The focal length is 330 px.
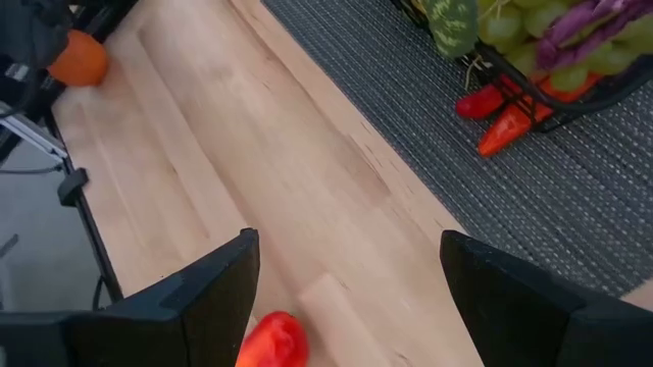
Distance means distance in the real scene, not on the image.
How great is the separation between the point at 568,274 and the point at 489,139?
0.12 m

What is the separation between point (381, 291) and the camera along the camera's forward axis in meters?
0.29

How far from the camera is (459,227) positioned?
275 mm

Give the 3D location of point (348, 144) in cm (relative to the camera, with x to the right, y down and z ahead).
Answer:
(2.4, -4.1, 32.5)

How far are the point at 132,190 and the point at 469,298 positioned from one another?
0.45m

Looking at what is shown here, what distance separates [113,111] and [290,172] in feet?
1.03

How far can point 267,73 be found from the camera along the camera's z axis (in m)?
0.38

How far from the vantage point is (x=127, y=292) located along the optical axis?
0.41 meters

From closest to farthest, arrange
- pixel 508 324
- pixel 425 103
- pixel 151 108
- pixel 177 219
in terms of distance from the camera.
pixel 508 324 → pixel 425 103 → pixel 177 219 → pixel 151 108

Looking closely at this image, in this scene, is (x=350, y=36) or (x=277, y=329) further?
(x=350, y=36)

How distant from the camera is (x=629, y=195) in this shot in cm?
23.5

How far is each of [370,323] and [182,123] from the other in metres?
0.32

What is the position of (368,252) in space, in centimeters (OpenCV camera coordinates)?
(4.1, 6.1, 30.1)

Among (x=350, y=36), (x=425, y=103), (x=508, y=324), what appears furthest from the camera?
(x=350, y=36)

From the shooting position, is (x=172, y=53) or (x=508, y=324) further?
(x=172, y=53)

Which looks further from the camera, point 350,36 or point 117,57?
point 117,57

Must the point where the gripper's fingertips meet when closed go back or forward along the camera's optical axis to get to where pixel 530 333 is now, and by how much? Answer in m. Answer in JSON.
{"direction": "back", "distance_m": 0.041}

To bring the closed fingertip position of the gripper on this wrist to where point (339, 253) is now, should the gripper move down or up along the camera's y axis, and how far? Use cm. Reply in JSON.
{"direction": "down", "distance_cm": 4.5}

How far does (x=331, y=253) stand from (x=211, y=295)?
0.25 m

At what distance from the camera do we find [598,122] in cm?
24.9

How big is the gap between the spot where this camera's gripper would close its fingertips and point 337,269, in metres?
0.21

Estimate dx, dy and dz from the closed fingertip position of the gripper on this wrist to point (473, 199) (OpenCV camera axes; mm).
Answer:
(115, -7, 165)

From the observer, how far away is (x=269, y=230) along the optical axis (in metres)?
0.34

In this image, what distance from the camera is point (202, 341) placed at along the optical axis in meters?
0.07

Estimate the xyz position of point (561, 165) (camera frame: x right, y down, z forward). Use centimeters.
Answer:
(18.5, -1.6, 25.4)

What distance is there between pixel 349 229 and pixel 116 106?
395 millimetres

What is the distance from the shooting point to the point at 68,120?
515 millimetres
